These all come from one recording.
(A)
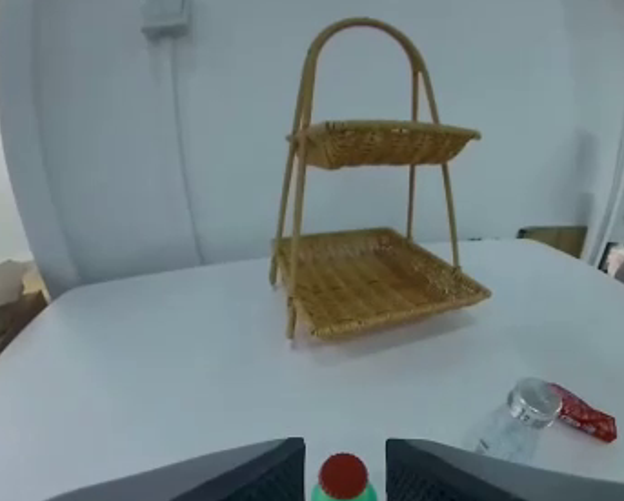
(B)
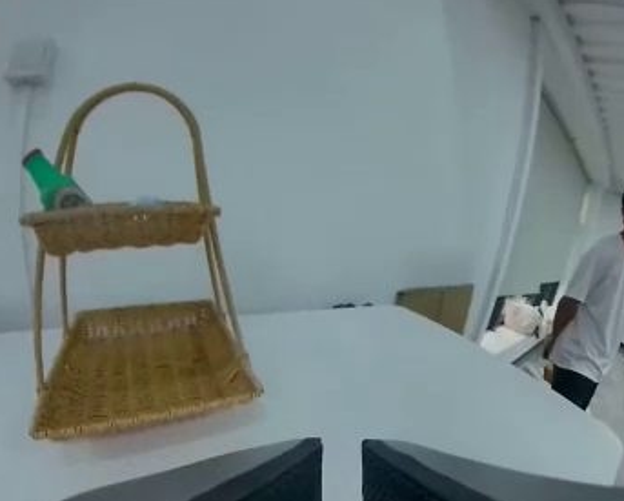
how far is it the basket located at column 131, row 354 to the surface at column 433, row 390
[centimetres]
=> My estimate is 44.2 cm.
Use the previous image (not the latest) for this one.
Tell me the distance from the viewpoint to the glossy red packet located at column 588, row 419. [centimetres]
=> The depth is 13.9 cm.
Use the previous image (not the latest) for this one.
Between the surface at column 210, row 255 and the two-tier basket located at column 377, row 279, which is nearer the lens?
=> That's the two-tier basket located at column 377, row 279.
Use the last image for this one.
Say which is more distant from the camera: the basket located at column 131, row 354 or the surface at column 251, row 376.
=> Looks like the basket located at column 131, row 354.
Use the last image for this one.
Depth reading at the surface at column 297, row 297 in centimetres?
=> Its depth is about 76.5 cm.
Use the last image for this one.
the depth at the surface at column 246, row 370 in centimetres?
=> It's roughly 28.1 cm from the lens.
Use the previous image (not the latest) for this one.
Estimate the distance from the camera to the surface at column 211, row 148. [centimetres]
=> 55.6 cm, roughly.
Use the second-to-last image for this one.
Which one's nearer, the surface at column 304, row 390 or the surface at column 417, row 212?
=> The surface at column 304, row 390, I think.
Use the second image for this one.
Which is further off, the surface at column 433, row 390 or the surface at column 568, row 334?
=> That would be the surface at column 568, row 334.
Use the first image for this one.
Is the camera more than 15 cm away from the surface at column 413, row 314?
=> yep
